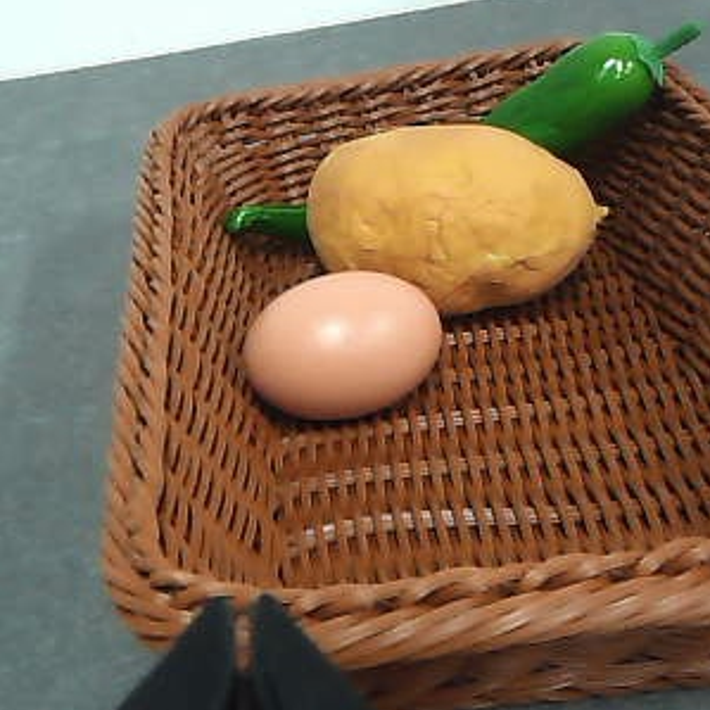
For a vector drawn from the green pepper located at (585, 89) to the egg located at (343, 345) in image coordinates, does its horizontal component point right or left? left
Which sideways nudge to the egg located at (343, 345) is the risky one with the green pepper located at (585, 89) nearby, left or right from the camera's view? right
